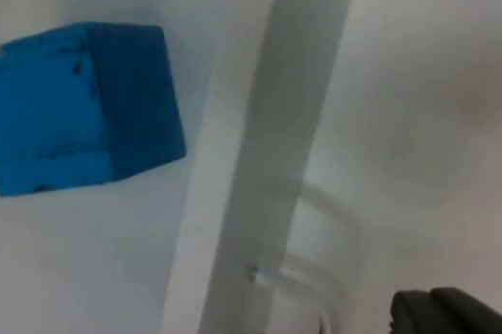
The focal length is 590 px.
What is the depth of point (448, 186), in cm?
18.3
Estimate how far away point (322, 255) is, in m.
0.21
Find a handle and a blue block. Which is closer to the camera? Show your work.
Handle: pixel (294, 289), depth ≈ 21.5 cm
Blue block: pixel (76, 107), depth ≈ 18.6 cm
Compare the depths: 18.6 < 21.5
Answer: blue block
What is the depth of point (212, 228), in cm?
16.3
